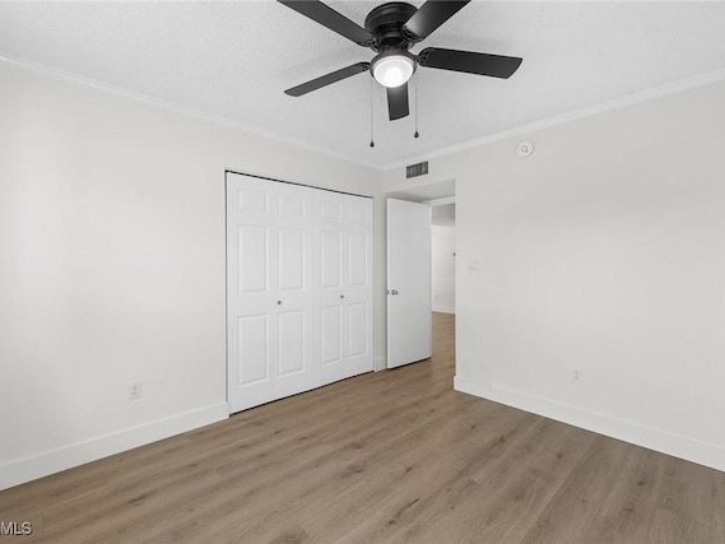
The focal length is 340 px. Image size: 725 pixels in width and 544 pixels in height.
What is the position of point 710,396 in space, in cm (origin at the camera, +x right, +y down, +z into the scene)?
(222, 80, 224)

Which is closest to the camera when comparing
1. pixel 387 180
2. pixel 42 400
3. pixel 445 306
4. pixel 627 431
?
pixel 42 400

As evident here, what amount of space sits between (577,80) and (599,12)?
67cm

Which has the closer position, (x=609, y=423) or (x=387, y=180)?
(x=609, y=423)

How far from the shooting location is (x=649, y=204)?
2.44m

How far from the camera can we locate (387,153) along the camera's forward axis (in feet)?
12.0

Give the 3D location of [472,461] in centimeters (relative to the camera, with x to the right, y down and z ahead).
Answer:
(70, 122, 220)

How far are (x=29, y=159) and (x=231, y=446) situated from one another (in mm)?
2222

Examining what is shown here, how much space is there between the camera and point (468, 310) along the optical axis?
3.39 m

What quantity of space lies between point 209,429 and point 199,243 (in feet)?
4.79

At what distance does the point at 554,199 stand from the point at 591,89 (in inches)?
31.8

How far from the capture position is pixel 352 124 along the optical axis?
9.46 feet

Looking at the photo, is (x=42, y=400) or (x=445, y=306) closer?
(x=42, y=400)

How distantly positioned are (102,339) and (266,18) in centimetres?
219

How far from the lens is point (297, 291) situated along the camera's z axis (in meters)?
3.30

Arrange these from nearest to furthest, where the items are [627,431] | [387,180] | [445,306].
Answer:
[627,431], [387,180], [445,306]

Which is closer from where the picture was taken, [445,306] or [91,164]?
[91,164]

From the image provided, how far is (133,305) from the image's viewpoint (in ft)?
7.65

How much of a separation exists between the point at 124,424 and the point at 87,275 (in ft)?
3.47

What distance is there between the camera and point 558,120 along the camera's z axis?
281 centimetres

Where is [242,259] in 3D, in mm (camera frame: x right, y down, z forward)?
(-1047, -111, 2918)

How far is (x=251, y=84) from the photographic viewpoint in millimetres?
2246

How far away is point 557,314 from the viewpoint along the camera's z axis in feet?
9.36
